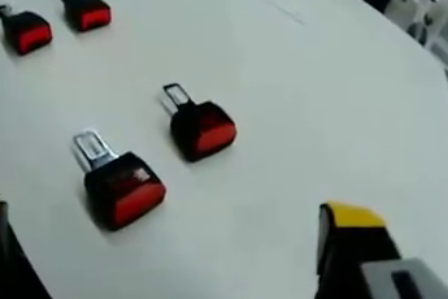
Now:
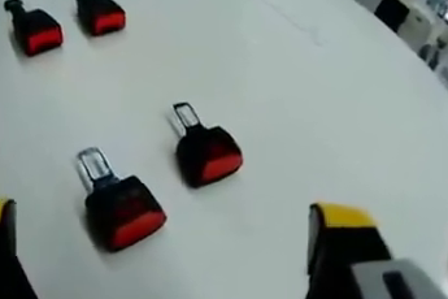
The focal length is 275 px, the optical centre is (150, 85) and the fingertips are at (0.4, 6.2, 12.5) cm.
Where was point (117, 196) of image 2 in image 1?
[115, 173]
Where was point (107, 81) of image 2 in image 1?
[97, 71]
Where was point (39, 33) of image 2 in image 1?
[29, 31]
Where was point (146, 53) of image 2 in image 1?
[132, 44]
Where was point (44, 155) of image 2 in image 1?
[41, 143]
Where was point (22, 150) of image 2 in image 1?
[19, 140]
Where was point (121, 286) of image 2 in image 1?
[125, 263]
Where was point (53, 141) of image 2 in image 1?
[49, 130]
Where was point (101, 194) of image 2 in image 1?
[99, 172]
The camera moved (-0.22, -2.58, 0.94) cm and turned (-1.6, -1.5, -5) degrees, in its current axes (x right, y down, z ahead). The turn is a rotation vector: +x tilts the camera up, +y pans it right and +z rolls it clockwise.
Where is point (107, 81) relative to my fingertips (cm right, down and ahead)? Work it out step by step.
Same point in image 1: (97, 71)
Lens distortion: small
Without the rotation = (97, 71) rotated by (1.6, 1.5, 5) degrees = (106, 59)
Shift in y = 59 - 81 = -22 px
Pixels from centre = 59 - 85 = -26 px
Depth = (focal length × move down - pixels from centre × move ahead) / shift = (275 × (-2.58) - (-26) × 0.94) / (-22) = (-709.5 - (-24.44)) / (-22) = -685.06 / (-22) = 31.1 cm
Right of the camera = (x - centre x) × depth / focal length = (107 - 150) × 31.1 / 275 = -4.9 cm
Down from the camera = (y - centre y) × depth / focal length = (81 - 85) × 31.1 / 275 = -0.5 cm
From the fingertips = (right, down, depth) - fingertips = (-4.9, -0.5, 31.1) - (0.4, 6.2, 12.5) = (-5.3, -6.7, 18.6) cm
Is that point where the fingertips would close? no
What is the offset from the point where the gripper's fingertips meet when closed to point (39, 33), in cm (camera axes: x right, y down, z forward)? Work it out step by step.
Same point in image 1: (29, 31)
Lens distortion: too large to triangulate
Depth by eye ≈ 29.9 cm
Right of the camera ≈ -12.9 cm
Down from the camera ≈ -6.1 cm
From the fingertips = (right, down, depth) - fingertips = (-12.9, -6.1, 29.9) - (0.4, 6.2, 12.5) = (-13.3, -12.3, 17.4) cm
Is that point where the fingertips would close? no
